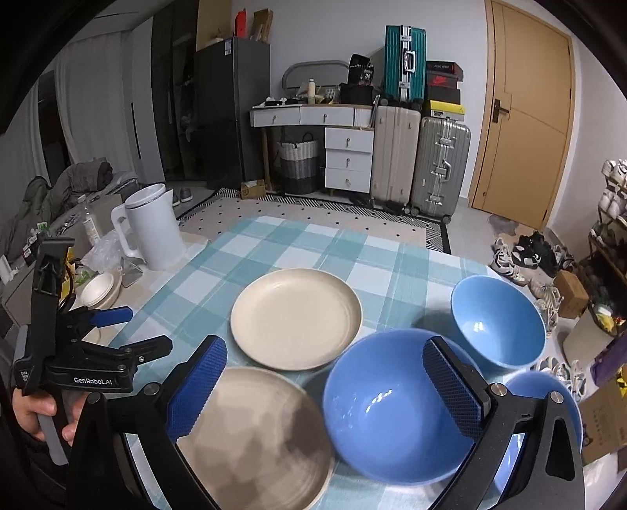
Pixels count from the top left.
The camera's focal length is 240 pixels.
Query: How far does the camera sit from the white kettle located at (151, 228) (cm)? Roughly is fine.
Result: Roughly 56 centimeters.
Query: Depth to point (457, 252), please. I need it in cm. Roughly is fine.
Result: Roughly 143 centimeters.
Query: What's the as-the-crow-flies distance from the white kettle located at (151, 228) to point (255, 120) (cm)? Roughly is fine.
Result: Roughly 167 centimeters.
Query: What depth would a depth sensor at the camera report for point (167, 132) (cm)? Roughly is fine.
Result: Roughly 213 centimeters.
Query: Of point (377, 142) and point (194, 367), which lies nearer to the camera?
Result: Point (194, 367).
